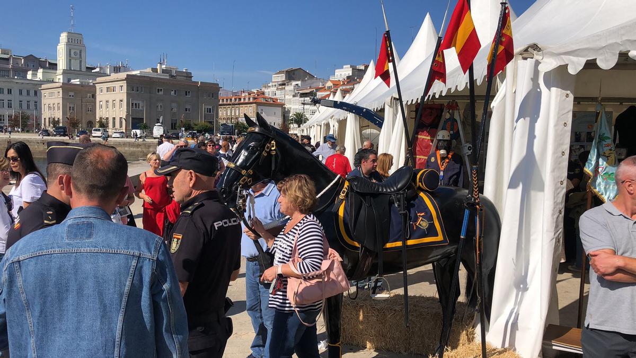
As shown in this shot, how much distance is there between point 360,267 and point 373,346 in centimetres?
114

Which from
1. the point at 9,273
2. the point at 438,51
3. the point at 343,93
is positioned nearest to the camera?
the point at 9,273

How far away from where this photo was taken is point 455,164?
7.87 metres

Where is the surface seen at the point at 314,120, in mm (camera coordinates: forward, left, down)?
(28281, 202, -3421)

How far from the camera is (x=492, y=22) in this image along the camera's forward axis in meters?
10.8

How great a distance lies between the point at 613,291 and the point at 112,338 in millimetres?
2756

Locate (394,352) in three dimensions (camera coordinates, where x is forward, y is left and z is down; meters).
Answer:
(4.75, -0.75, 1.71)

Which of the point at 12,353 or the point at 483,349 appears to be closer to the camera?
the point at 12,353

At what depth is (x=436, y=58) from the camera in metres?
4.94

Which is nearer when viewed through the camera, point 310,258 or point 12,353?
point 12,353

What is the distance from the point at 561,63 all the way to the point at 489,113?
22.3 feet

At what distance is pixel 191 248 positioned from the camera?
256 cm

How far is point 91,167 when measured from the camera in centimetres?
171

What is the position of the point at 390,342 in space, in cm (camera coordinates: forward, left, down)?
(477, -72, 161)

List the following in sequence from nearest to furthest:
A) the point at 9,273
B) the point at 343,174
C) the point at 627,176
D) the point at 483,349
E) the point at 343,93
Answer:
1. the point at 9,273
2. the point at 627,176
3. the point at 483,349
4. the point at 343,174
5. the point at 343,93

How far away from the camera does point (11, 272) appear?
62.6 inches

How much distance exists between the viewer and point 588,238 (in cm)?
291

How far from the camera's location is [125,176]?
6.16 ft

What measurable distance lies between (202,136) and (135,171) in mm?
7515

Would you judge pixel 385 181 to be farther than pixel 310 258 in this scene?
Yes

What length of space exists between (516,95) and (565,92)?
1.29 feet

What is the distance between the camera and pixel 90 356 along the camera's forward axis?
5.32 ft

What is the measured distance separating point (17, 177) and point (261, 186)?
236cm
